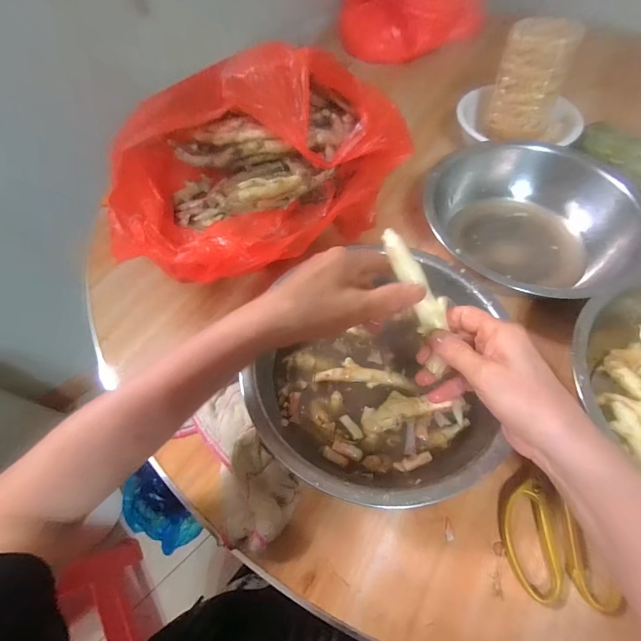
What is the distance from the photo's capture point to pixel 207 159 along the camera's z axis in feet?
1.724

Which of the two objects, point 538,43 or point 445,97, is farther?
point 445,97

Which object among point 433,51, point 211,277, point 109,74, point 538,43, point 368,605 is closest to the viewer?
point 368,605

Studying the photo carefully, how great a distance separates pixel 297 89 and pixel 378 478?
45.2 cm

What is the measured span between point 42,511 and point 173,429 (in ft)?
0.317

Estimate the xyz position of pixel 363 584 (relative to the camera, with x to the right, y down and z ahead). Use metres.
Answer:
(0.040, 0.246, 0.320)

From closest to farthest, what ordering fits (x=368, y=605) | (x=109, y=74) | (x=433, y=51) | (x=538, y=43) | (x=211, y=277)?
(x=368, y=605), (x=211, y=277), (x=538, y=43), (x=109, y=74), (x=433, y=51)

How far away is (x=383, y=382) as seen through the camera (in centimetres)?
38.0

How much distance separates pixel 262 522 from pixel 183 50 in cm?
96.0

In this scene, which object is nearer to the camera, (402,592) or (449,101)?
(402,592)

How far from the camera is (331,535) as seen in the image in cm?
33.9

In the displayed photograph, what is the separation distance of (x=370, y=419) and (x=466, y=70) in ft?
2.573

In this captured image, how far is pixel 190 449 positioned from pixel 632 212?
597mm

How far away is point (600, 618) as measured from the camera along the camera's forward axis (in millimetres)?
300

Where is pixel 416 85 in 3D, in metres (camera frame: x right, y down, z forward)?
(0.203, -0.496, 0.725)

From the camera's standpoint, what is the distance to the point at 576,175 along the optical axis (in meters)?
0.500

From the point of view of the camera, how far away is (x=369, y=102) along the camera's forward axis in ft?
1.475

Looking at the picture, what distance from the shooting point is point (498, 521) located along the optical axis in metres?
0.338

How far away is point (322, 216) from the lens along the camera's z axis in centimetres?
44.2

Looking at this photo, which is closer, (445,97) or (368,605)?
(368,605)

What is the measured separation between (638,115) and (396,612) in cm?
95.6

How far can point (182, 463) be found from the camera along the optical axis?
0.379 meters

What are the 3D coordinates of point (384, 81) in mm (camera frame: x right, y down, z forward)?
(135, -507, 728)
